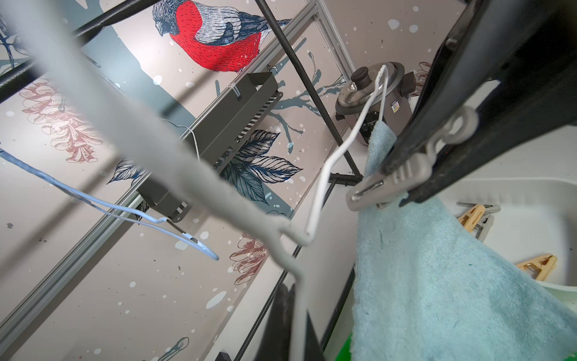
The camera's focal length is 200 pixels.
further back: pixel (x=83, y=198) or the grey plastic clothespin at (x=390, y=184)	pixel (x=83, y=198)
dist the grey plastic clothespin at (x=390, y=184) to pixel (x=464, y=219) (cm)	41.5
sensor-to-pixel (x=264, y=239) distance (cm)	7.8
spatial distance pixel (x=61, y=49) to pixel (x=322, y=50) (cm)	87.3
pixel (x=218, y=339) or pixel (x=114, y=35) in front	pixel (x=114, y=35)
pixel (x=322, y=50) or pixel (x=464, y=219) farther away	pixel (x=322, y=50)
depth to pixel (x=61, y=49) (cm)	6.7
